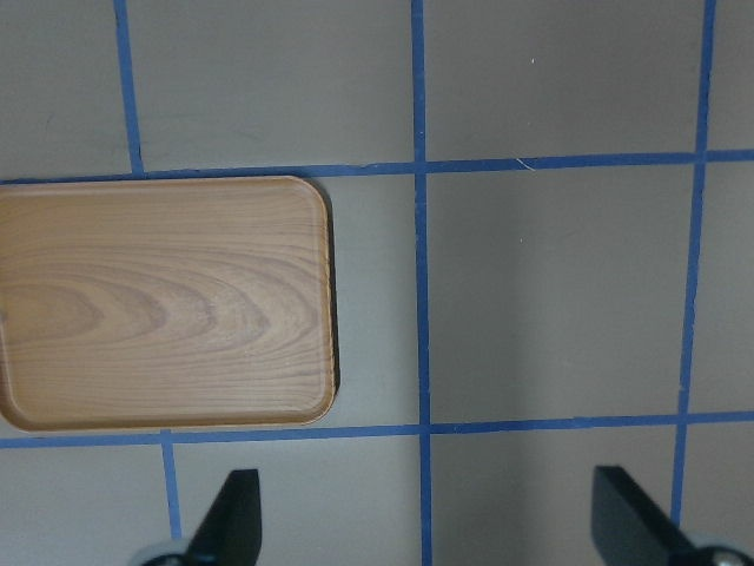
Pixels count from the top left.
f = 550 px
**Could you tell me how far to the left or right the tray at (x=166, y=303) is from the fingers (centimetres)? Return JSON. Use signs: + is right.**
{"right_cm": -20.6}

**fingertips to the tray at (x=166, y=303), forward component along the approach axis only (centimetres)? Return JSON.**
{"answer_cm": 32.9}

